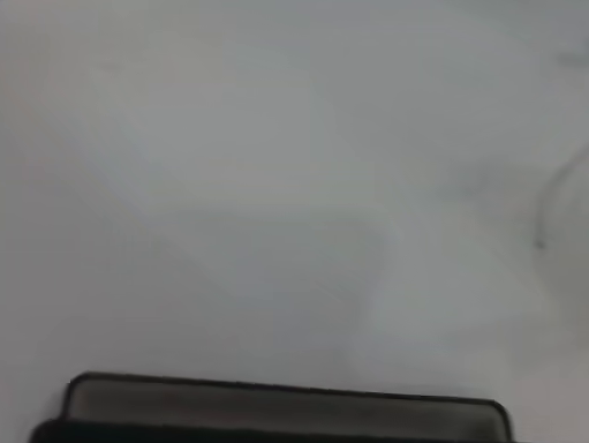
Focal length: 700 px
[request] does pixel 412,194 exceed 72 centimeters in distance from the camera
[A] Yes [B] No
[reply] B
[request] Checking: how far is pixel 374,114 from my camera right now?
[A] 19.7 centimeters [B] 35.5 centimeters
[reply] B
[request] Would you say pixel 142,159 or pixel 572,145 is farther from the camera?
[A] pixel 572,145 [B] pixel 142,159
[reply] A
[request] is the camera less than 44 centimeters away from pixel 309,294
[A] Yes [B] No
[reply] A
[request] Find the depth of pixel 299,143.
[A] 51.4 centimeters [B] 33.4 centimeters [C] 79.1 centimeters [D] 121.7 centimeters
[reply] B
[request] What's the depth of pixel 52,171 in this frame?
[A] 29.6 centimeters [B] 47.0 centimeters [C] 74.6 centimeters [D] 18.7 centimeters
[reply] A
